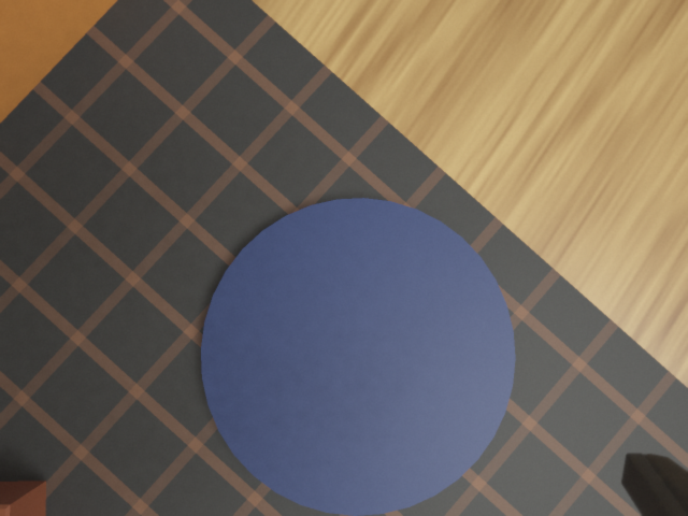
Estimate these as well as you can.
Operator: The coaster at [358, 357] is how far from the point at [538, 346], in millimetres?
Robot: 55 mm.
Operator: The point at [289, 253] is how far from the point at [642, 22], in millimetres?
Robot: 134 mm.
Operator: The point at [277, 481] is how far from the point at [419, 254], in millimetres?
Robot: 78 mm.
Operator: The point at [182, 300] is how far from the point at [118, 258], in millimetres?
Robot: 23 mm.
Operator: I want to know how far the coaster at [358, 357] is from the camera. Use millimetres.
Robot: 178 mm.
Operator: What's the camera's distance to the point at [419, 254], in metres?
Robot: 0.181 m.
